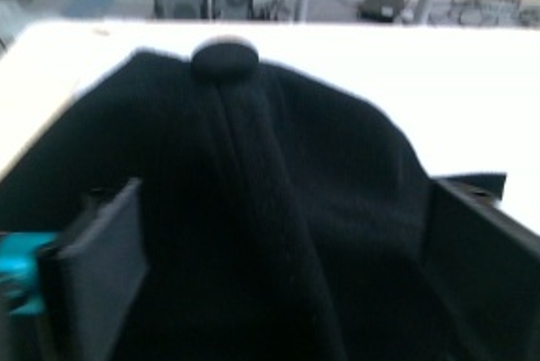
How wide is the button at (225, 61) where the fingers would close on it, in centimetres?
1.6 cm

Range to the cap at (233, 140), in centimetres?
9.1 cm

